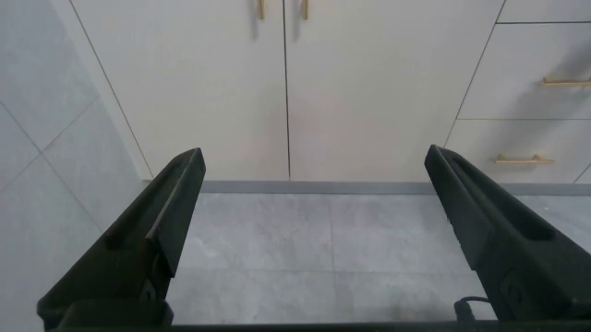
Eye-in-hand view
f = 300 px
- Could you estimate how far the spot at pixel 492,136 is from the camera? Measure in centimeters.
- 79.4 centimeters
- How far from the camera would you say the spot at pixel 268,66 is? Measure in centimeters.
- 66.1 centimeters
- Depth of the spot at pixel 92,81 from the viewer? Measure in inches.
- 26.6 inches
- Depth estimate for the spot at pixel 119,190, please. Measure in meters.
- 0.786 meters
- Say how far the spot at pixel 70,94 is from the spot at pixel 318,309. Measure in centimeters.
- 74.6 centimeters
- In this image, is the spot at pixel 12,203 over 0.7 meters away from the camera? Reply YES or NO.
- NO
